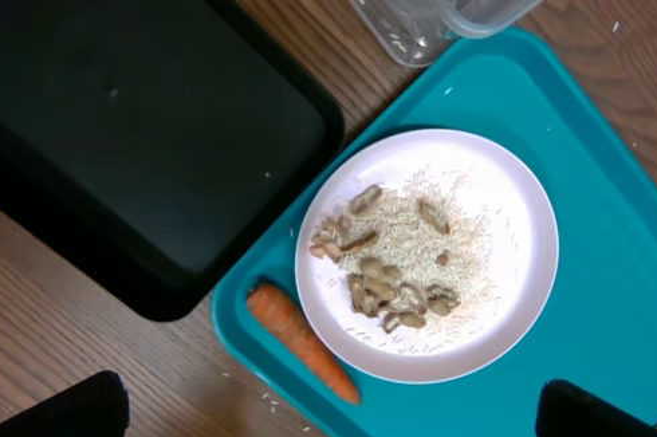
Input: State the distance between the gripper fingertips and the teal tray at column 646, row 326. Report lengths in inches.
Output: approximately 14.2 in
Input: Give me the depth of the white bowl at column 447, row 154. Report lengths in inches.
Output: approximately 11.8 in
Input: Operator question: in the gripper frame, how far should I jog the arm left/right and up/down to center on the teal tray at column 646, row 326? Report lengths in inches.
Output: 10.0 in to the right, 5.6 in down
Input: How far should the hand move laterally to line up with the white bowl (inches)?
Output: 3.1 in to the right
